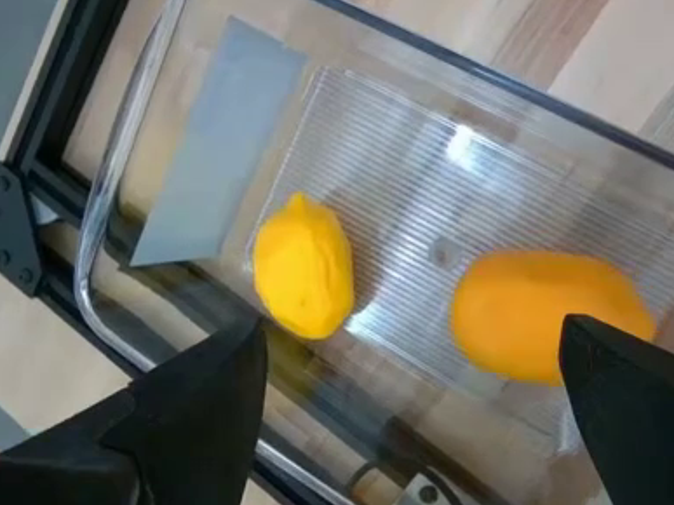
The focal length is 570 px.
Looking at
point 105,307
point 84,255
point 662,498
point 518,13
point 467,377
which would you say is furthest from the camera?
point 105,307

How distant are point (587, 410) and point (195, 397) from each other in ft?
0.211

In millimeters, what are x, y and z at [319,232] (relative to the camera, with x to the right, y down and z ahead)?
(-8, -9, 261)

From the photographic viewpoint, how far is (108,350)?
34.1cm

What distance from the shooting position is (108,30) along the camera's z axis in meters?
0.324

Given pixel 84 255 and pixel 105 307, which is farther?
pixel 105 307

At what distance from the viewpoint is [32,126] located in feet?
1.103

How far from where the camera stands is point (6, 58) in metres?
1.412

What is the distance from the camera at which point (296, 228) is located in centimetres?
26.1

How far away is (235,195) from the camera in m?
0.299

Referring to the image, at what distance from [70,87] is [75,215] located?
7.3cm

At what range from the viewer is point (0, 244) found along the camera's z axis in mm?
351

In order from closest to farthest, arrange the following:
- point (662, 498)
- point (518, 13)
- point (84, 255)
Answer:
1. point (662, 498)
2. point (84, 255)
3. point (518, 13)

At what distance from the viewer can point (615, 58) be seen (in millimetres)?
242

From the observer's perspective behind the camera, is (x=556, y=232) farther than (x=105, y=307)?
No

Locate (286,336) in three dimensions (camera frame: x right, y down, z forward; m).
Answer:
(-0.027, 0.046, 0.311)

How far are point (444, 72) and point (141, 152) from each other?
7.10 inches

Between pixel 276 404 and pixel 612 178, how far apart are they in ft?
0.693

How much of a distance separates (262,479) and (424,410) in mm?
100

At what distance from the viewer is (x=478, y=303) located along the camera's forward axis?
23.1 centimetres

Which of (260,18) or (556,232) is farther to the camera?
(260,18)

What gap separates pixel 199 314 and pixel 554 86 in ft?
0.697

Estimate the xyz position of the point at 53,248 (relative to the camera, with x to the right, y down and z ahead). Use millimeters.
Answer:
(-175, -3, 355)
